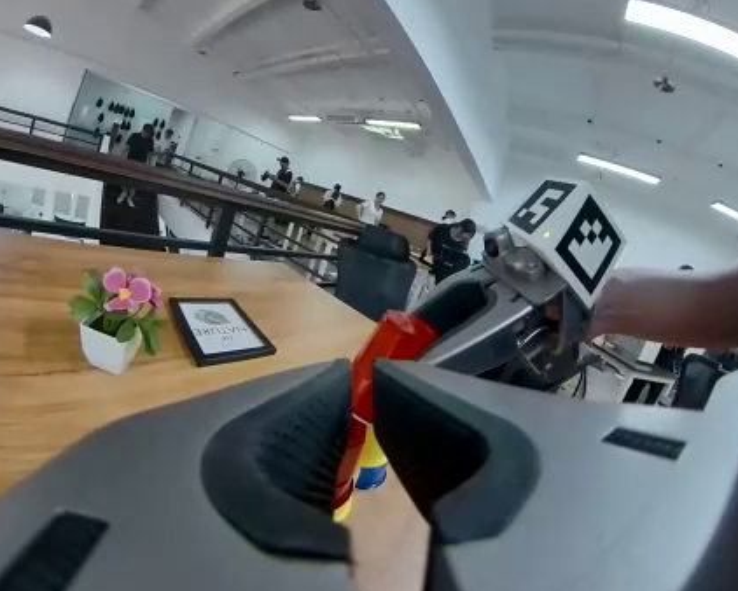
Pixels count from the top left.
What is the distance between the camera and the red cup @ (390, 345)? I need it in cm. Depth: 18.9 cm.
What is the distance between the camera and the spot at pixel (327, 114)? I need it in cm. Depth: 448.6 cm.
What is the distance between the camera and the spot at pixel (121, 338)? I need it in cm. Depth: 24.3 cm.
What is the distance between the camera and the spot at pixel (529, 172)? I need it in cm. Depth: 373.1 cm.
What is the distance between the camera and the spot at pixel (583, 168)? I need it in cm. Depth: 329.1 cm.
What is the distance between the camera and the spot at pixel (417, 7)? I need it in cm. Depth: 93.8 cm.
